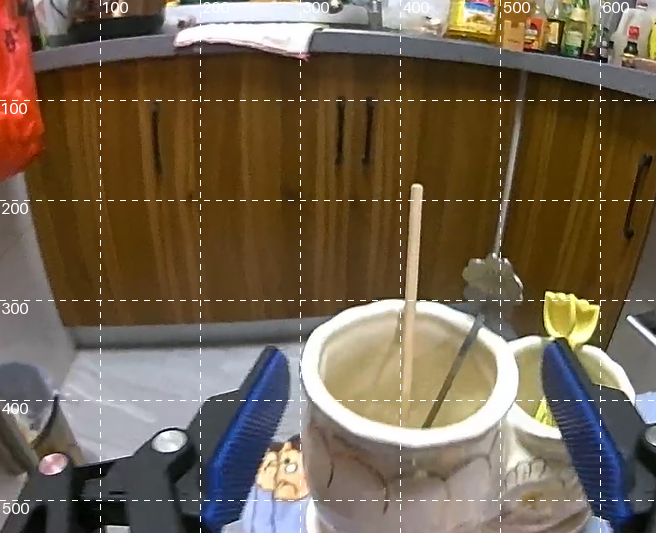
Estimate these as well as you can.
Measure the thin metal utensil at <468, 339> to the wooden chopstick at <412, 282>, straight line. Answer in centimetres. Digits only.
3.6

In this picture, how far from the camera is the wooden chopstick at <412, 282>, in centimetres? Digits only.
19.5

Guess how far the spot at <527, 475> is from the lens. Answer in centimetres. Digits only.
17.3

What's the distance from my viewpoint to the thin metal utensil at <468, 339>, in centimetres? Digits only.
18.0

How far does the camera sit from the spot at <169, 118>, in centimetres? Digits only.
86.7

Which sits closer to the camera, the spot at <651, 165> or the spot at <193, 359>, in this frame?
spot at <651, 165>

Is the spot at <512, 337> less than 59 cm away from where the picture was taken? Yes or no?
No.

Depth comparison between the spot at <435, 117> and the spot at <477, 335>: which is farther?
spot at <435, 117>

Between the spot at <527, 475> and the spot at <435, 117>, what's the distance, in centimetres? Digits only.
89.8

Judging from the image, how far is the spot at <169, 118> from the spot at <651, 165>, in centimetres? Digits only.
93.0

